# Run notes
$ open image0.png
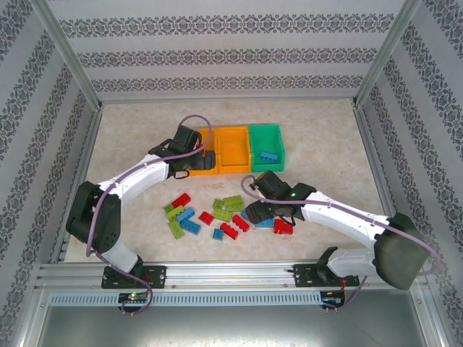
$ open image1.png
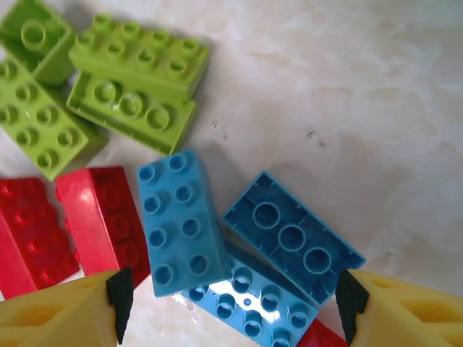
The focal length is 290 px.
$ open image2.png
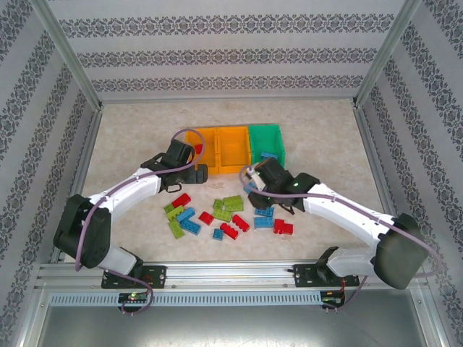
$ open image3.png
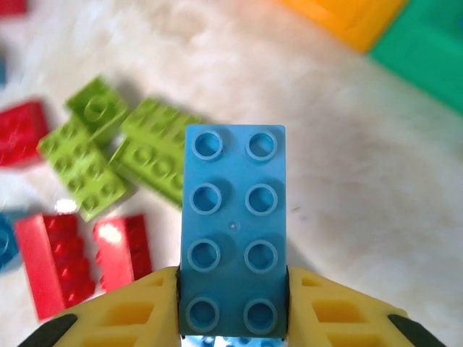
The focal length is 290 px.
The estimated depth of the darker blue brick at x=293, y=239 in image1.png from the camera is 14 centimetres.
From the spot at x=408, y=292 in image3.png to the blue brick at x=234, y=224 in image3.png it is 17 centimetres.
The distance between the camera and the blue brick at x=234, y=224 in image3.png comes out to 8 centimetres.
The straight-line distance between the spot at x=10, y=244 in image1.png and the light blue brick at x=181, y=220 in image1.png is 9 centimetres.
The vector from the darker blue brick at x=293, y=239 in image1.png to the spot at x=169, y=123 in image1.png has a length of 9 centimetres.
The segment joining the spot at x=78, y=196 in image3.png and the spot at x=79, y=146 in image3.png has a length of 3 centimetres.
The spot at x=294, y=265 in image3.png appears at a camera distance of 20 centimetres.
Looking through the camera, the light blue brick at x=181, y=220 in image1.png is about 13 centimetres away.
